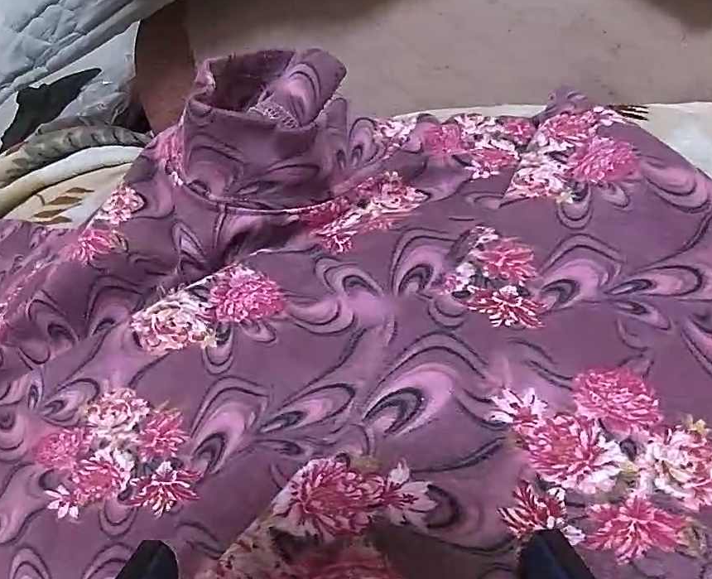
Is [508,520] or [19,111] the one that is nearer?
[508,520]

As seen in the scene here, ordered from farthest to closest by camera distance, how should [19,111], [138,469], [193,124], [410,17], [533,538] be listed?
[19,111] > [410,17] > [193,124] > [138,469] > [533,538]

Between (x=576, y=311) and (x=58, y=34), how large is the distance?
43.6 cm

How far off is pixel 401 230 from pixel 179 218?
90 millimetres

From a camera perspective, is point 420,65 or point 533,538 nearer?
point 533,538

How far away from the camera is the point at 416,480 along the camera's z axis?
0.114m

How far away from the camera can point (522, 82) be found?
0.346 metres

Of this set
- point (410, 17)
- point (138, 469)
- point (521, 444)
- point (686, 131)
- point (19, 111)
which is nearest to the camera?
point (521, 444)

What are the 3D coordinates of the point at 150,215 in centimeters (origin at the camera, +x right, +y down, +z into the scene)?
(-8.4, -3.4, 20.0)

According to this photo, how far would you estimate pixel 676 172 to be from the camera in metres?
0.156

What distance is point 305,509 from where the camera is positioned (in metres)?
0.114

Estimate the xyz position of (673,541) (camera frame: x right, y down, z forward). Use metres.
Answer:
(0.069, 0.049, 0.083)

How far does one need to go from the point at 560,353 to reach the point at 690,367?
1.50 inches

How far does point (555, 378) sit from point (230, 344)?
0.108m

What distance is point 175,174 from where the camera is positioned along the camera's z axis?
201 millimetres

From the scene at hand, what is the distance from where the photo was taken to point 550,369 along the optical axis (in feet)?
0.427

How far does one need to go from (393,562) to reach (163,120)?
44.3 centimetres

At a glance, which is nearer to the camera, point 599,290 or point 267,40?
point 599,290

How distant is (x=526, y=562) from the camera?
3.44 inches

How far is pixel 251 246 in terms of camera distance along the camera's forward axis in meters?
0.202

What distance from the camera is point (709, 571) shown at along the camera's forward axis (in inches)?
2.95

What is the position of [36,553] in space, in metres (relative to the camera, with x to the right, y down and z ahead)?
(-0.099, 0.075, 0.118)

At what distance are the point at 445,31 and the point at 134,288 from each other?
28.5cm
